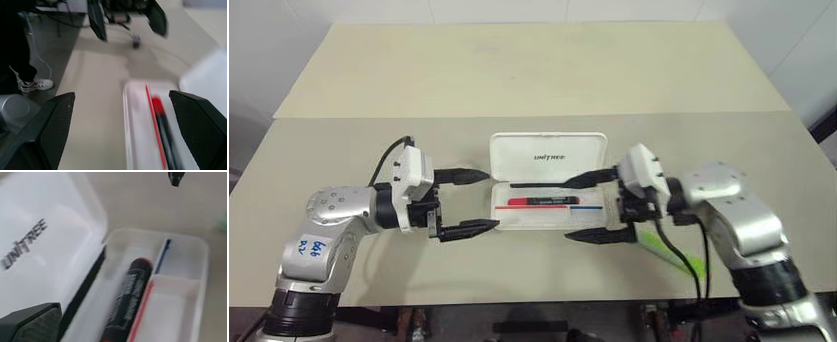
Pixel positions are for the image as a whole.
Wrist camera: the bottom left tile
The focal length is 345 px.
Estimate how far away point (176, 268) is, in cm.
28.7
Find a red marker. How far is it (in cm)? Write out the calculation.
Position in the image: (117, 328)
Endpoints: (105, 326), (129, 335)
Apparent size = √((129 − 105)² + (335 − 326)²) = 26 px
Real size ≈ 1.8 cm
Depth = focal length × real size ÷ apparent size = 345 × 1.8 ÷ 26 = 23.9 cm
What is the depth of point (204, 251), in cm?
30.4
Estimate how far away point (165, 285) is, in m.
0.27
